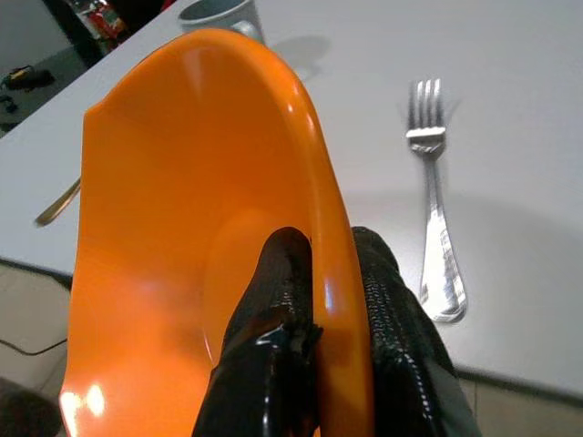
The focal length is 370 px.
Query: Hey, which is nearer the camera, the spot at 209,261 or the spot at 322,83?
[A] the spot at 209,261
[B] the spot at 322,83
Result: [A] the spot at 209,261
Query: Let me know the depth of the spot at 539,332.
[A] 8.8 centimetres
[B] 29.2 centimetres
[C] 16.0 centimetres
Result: [C] 16.0 centimetres
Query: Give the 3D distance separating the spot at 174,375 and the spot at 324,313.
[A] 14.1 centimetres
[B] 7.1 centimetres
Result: [A] 14.1 centimetres
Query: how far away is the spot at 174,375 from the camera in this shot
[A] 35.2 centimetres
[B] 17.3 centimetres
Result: [B] 17.3 centimetres
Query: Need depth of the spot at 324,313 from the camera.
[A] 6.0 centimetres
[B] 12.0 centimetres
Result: [A] 6.0 centimetres
